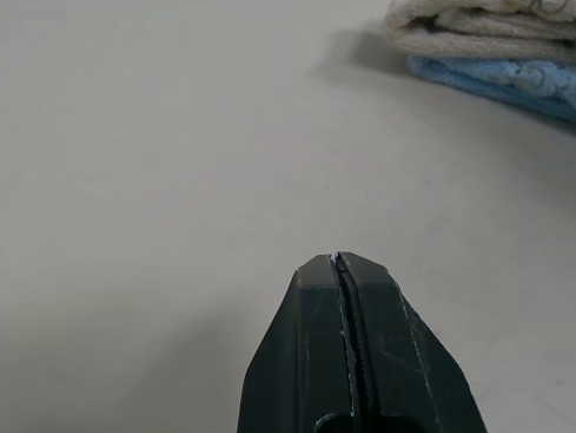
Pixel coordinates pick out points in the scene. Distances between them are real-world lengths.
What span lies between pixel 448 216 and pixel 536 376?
86 mm

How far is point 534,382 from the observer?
151mm

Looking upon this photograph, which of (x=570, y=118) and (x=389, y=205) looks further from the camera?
(x=570, y=118)

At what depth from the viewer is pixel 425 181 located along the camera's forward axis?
9.47 inches

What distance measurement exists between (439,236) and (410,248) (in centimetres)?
1.8

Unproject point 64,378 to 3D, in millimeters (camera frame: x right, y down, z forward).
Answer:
(-62, 45, 127)

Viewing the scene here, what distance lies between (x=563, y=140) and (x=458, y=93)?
0.256 ft

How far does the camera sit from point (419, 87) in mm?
338

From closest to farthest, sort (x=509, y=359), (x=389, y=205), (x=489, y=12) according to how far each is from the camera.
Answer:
1. (x=509, y=359)
2. (x=389, y=205)
3. (x=489, y=12)

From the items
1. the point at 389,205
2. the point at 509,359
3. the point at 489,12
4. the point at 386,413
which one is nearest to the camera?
the point at 386,413

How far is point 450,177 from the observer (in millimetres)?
247

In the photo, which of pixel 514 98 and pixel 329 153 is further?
pixel 514 98

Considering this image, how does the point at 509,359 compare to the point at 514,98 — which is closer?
the point at 509,359

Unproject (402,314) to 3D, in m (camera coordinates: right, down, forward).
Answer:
(0.018, 0.015, 0.071)

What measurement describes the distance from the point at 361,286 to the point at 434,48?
304 mm

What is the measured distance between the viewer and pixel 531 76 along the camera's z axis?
31.0 cm

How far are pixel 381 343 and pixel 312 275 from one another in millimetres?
21

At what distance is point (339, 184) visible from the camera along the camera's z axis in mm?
227

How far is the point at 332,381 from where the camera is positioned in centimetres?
6.1

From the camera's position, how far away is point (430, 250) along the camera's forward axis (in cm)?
19.7

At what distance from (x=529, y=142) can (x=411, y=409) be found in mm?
283

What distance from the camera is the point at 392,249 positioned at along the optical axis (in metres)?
0.195

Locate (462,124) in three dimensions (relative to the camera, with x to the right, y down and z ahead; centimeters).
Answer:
(11.3, -5.9, 30.1)
